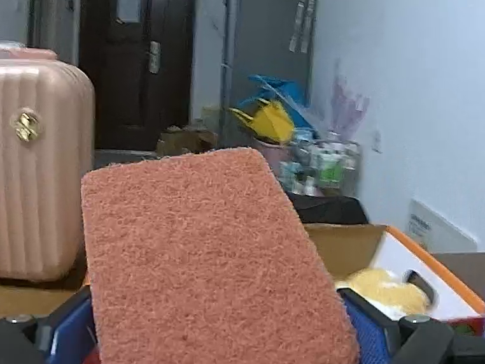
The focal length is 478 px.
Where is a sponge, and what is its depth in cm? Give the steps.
Location: (211, 275)
Endpoints: (92, 306), (333, 282)
Size in pixels = √((333 − 92)² + (306 − 282)²) = 242 px
True size ≈ 6.6 cm
Distance = focal length × true size ÷ size in pixels = 478 × 6.6 ÷ 242 = 13.0 cm
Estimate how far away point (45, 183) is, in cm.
44.6
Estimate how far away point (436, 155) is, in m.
1.39
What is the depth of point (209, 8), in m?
4.49
